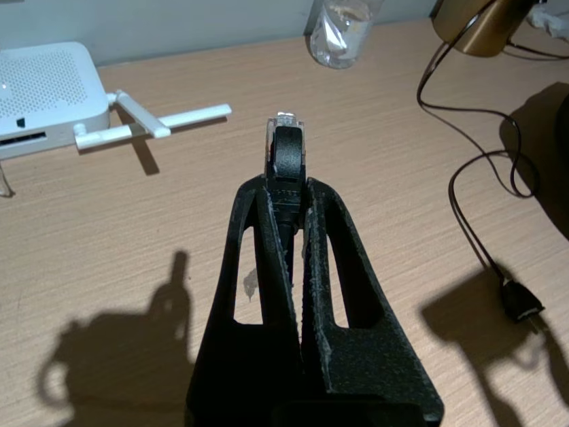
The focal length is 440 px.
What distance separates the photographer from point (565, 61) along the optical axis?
0.74 meters

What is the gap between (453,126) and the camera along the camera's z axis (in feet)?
1.91

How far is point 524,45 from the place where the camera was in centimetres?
74.1

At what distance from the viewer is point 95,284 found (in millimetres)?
357

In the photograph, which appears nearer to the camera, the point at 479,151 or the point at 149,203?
the point at 149,203

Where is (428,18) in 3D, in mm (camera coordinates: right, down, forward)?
(228, -311, 723)

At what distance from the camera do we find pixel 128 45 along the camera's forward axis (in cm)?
49.6

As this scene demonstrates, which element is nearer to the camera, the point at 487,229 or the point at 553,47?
the point at 487,229

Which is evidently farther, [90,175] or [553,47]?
[553,47]

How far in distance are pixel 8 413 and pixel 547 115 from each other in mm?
717

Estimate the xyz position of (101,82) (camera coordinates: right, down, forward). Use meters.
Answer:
(-0.206, -0.147, 0.481)

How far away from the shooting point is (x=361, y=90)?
0.58 meters

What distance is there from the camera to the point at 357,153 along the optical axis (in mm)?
515

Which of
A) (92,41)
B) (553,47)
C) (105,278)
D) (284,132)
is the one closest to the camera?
(284,132)

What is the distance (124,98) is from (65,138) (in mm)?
69

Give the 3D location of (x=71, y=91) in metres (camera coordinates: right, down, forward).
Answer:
(-0.211, -0.121, 0.421)

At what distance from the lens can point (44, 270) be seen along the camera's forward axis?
35.3 cm

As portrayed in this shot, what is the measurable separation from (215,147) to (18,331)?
25.3 cm

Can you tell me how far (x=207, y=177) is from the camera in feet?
1.46

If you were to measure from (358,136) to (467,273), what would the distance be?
0.634 feet

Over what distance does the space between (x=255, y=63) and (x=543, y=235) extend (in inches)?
15.39

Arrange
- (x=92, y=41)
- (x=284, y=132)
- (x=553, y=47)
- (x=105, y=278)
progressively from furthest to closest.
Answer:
1. (x=553, y=47)
2. (x=92, y=41)
3. (x=105, y=278)
4. (x=284, y=132)

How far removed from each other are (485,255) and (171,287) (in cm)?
31.4
